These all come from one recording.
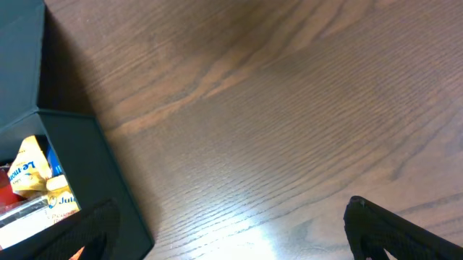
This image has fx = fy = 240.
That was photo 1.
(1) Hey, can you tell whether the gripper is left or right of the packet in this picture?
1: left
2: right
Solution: 2
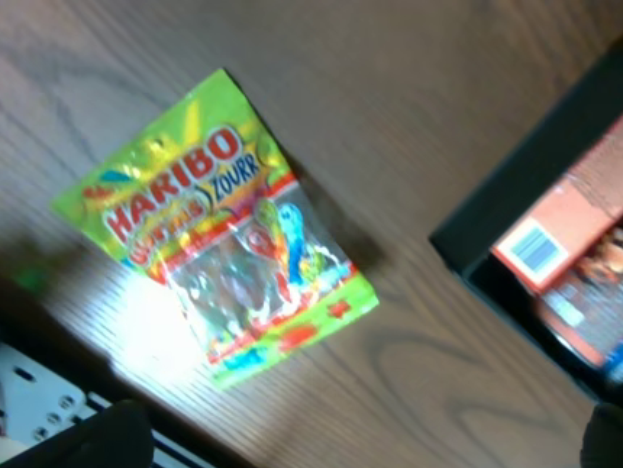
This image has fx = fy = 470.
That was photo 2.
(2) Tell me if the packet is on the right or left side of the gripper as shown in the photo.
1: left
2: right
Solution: 1
